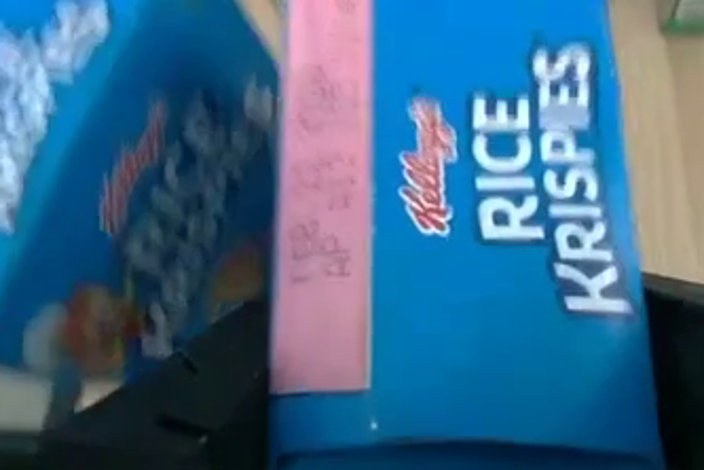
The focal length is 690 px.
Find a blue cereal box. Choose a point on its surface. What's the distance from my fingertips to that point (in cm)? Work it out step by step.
Where the fingertips would meet: at (448, 300), depth ≈ 11.0 cm
Blue cereal box: at (459, 354), depth ≈ 7.4 cm
Forward = object depth − fingertip depth = 7.4 − 11.0 = -3.6 cm
Right of the fingertips ≈ -0.2 cm
Down from the fingertips ≈ 0.0 cm
Straight-line distance = √(forward² + right² + down²) = √((-3.6)² + (-0.2)² + 0.0²) = 3.6 cm
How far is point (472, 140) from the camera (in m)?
0.083
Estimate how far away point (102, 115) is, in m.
0.101
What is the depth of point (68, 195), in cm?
9.8
